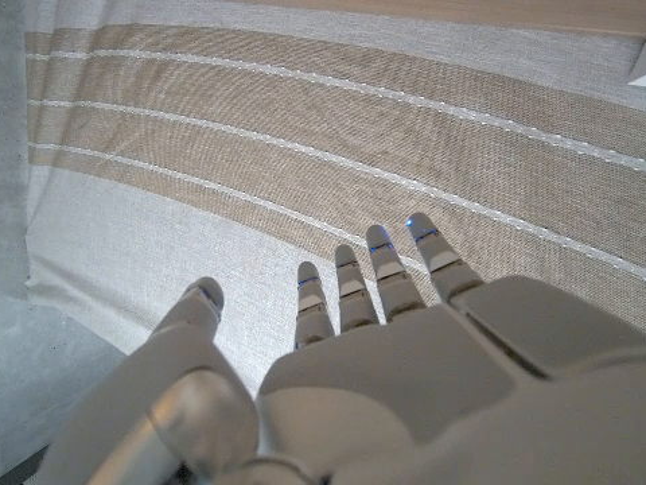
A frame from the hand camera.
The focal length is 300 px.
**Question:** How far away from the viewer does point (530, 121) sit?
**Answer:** 0.428 m

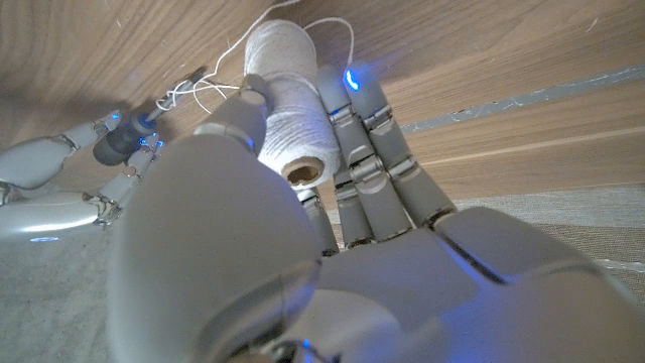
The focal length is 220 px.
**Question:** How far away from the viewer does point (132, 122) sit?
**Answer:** 0.288 m

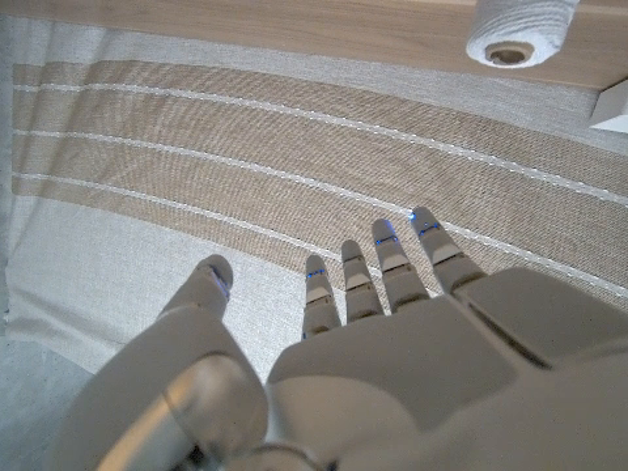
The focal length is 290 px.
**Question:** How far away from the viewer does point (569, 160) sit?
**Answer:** 0.429 m

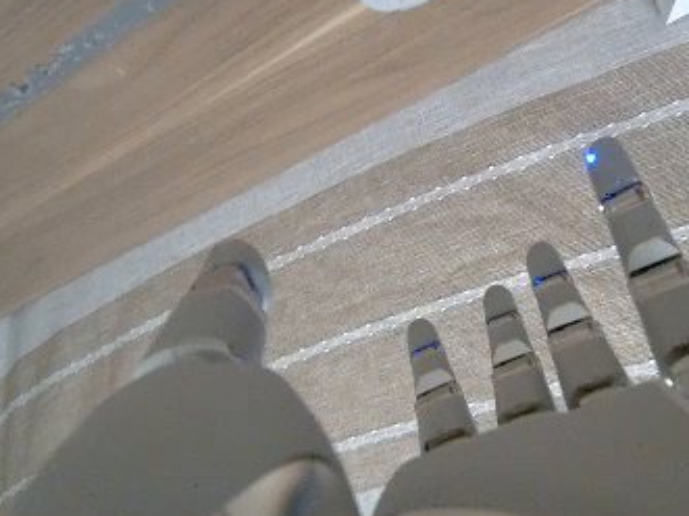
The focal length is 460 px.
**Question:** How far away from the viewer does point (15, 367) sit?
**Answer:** 0.798 m

